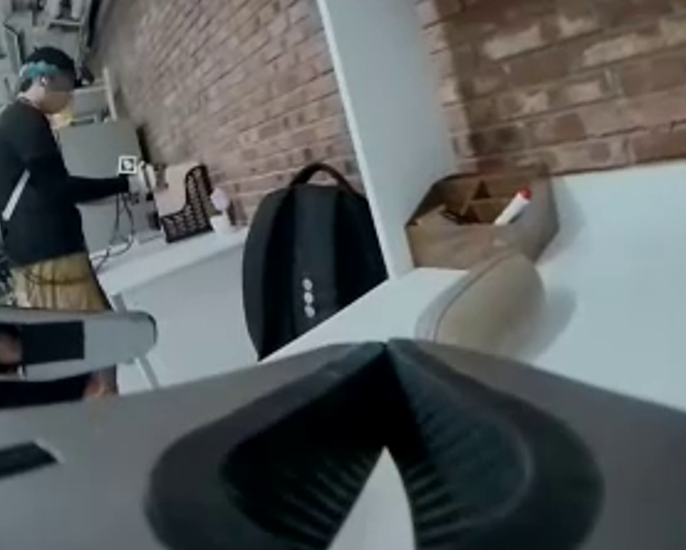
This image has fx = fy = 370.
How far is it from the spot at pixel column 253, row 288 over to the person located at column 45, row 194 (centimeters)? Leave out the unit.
96.1
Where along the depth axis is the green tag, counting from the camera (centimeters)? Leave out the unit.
Not found
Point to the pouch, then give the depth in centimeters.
column 486, row 303, 32.5 cm
